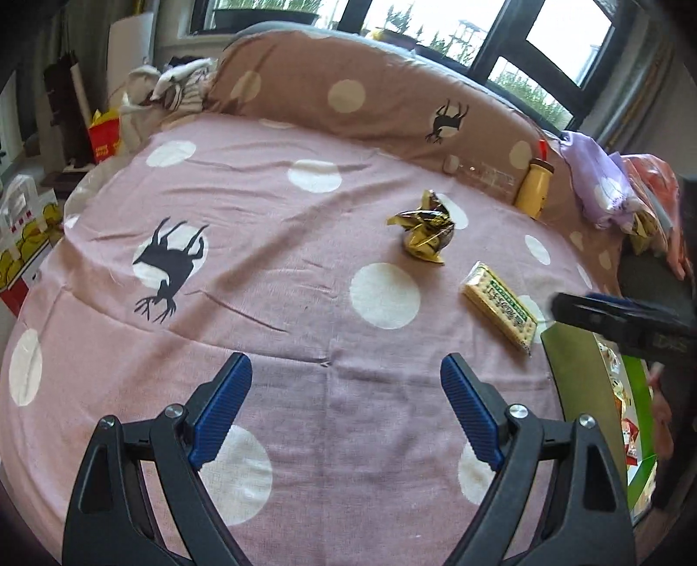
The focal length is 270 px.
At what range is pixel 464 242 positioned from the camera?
324 millimetres

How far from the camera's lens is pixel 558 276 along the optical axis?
0.36 meters

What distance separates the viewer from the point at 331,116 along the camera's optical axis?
1.393 feet

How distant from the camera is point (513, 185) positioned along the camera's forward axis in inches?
18.64

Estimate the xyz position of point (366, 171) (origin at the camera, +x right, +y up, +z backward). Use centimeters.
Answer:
(2.3, 15.7, -34.6)

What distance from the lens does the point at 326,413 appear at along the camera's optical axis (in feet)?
0.54

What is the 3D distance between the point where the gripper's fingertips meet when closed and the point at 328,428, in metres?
0.07

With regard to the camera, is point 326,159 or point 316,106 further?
point 316,106

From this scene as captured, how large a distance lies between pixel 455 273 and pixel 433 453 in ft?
0.63

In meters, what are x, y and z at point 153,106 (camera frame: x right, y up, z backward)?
(-0.357, 0.326, -0.303)

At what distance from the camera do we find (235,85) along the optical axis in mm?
358

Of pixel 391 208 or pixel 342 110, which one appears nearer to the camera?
pixel 391 208

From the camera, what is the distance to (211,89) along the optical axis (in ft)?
1.19

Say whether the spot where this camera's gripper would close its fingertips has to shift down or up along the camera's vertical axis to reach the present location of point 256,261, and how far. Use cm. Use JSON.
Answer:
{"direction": "up", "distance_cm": 5.5}

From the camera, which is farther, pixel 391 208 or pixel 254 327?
pixel 391 208

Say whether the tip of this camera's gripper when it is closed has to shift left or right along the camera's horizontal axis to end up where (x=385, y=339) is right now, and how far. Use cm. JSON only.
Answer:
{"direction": "right", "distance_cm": 2.9}

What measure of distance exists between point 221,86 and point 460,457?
63.8 centimetres

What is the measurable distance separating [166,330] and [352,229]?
19.9cm

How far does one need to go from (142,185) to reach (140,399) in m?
0.23

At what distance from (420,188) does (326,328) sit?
0.27m

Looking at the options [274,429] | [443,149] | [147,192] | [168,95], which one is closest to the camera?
[274,429]

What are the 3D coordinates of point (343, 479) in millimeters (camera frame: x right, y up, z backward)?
(-3, -124, -137)

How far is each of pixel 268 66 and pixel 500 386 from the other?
59.0 centimetres

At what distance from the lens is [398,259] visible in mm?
269

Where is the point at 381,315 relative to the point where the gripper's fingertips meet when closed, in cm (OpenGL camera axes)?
(2.7, 0.9, -9.4)

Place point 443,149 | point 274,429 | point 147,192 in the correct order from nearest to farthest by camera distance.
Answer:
point 274,429
point 147,192
point 443,149

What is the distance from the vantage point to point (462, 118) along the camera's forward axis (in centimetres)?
42.3
